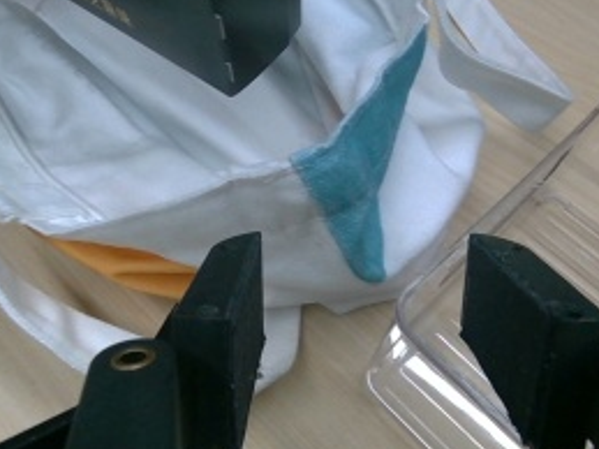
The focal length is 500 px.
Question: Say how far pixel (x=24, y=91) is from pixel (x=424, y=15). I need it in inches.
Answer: 7.6

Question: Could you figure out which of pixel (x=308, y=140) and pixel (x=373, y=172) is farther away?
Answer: pixel (x=308, y=140)

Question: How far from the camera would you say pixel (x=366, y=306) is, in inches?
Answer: 8.9

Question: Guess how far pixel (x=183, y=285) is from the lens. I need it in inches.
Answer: 7.7

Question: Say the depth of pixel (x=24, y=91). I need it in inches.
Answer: 10.0

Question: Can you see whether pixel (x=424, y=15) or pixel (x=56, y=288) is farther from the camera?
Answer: pixel (x=56, y=288)

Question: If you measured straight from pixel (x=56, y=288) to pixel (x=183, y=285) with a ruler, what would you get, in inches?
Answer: 2.7

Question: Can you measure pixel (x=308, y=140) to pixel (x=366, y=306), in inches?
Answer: 3.9

